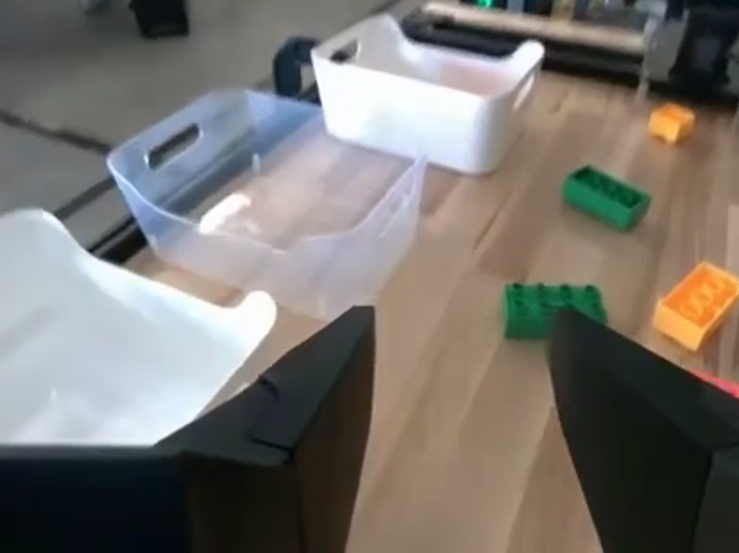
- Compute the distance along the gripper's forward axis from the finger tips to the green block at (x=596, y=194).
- Around 35.4 centimetres to go.
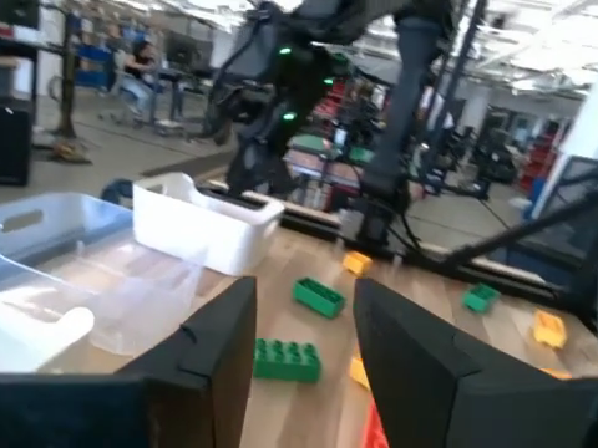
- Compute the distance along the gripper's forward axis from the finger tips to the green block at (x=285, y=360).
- Around 20.8 centimetres to go.
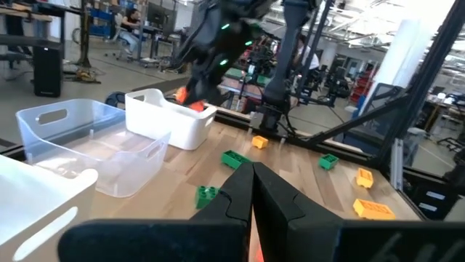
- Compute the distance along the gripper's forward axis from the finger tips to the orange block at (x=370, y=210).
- Around 27.1 centimetres to go.
